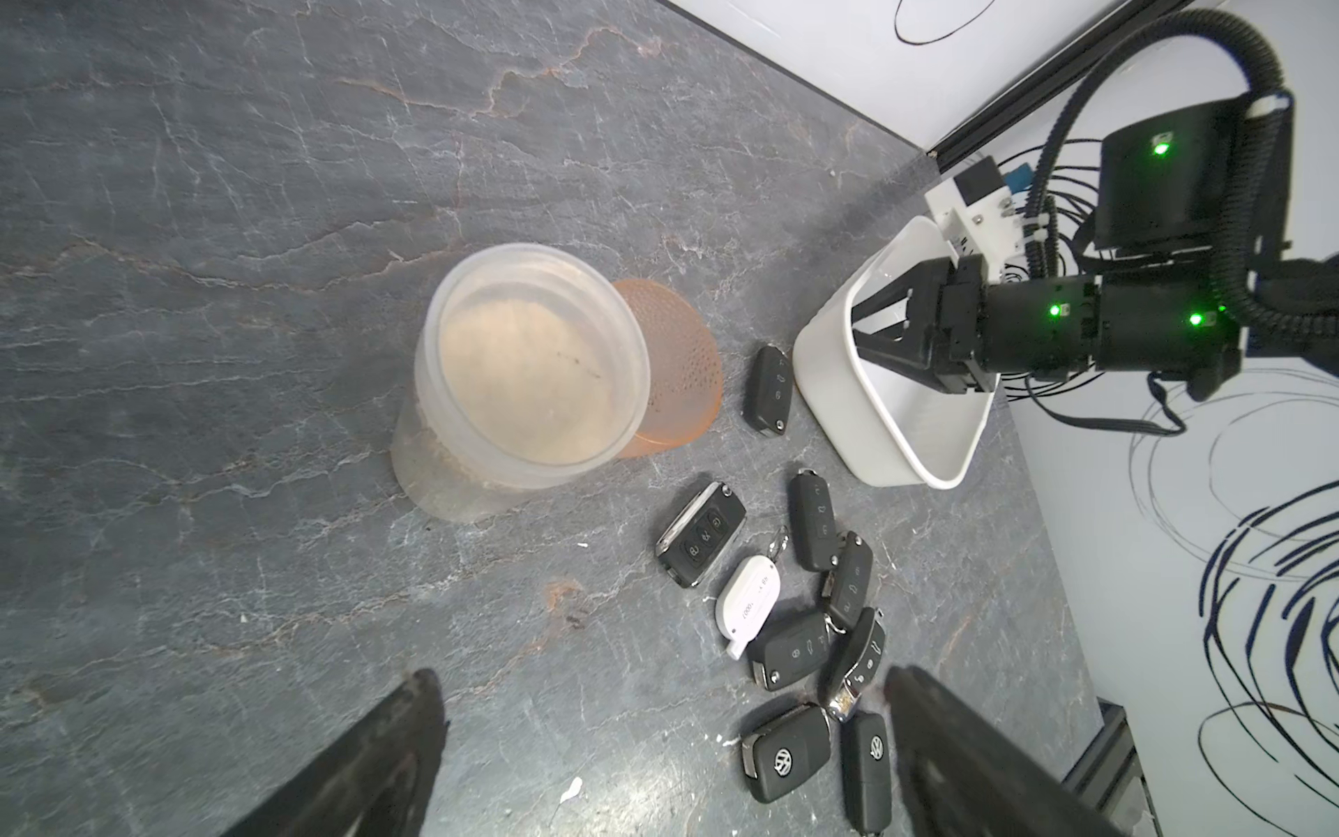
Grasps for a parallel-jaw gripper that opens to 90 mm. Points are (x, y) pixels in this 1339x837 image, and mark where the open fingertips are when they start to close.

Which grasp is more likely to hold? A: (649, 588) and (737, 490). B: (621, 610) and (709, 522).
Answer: A

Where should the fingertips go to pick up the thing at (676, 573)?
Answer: [[669, 495], [721, 568]]

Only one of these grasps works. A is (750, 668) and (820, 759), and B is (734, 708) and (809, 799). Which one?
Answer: B

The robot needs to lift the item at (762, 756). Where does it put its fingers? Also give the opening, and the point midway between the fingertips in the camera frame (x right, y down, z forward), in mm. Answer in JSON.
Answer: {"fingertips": [[728, 711], [820, 788]], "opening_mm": 88, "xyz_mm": [68, 185, 282]}

